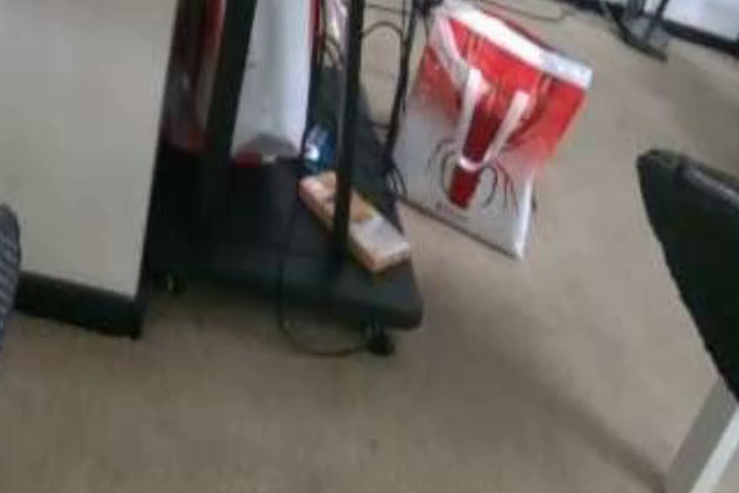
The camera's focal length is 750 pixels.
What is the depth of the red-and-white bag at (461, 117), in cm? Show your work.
Physical span ≈ 25.9 cm
Edges: (409, 97), (551, 153)
Span in the image = √((551 − 409)² + (153 − 97)²) = 153 px
Distance from the camera = focal length × physical span / span in the image = 750 × 25.9 / 153 = 127.0 cm
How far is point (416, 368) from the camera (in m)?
1.099
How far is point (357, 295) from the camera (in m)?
1.069
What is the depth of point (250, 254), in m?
1.070
